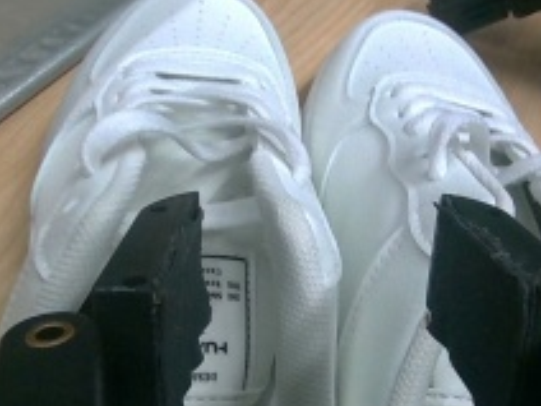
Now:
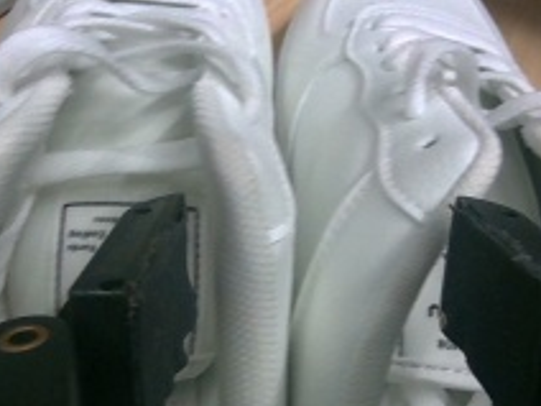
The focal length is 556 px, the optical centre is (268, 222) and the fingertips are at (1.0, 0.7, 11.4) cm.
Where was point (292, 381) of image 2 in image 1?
out of view
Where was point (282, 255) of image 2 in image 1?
[333, 300]
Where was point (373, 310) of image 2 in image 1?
[411, 345]
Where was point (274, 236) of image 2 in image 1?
[328, 284]
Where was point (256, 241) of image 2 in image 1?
[314, 288]
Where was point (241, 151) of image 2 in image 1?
[300, 214]
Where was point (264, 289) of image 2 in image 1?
[318, 329]
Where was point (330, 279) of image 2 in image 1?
[370, 320]
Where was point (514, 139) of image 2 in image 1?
[523, 195]
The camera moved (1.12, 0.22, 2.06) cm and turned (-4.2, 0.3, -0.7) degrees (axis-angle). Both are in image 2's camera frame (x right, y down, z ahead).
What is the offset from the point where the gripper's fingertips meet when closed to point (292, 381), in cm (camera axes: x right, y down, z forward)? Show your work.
Same point in image 1: out of view, so can't triangulate
Depth by eye ≈ 11.8 cm
Right of the camera = (x - centre x) * depth / focal length = (292 - 268) * 11.8 / 556 = 0.5 cm
Down from the camera = (y - centre y) * depth / focal length = (381 - 222) * 11.8 / 556 = 3.4 cm
Offset = (right, down, depth) - fingertips = (0.5, 3.4, 11.8) - (1.0, 0.7, 11.4) = (-0.5, 2.7, 0.4) cm
Between the fingers? no
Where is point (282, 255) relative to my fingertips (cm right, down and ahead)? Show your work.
Same point in image 1: (333, 300)
Lens distortion: small
Corrected for the turn = (333, 300) rotated by (4.2, -0.3, 0.7) degrees = (329, 260)
Shift in x = 329 - 282 = 47 px
Pixels from centre = 329 - 268 = 61 px
Depth = (focal length * move right - pixels from centre * move ahead) / shift = (556 * 1.12 - 61 * 2.06) / 47 = (622.72 - 125.66) / 47 = 497.06 / 47 = 10.6 cm
Right of the camera = (x - centre x) * depth / focal length = (282 - 268) * 10.6 / 556 = 0.3 cm
Down from the camera = (y - centre y) * depth / focal length = (255 - 222) * 10.6 / 556 = 0.6 cm
Offset = (right, down, depth) - fingertips = (0.3, 0.6, 10.6) - (1.0, 0.7, 11.4) = (-0.7, -0.1, -0.8) cm
Between the fingers? yes
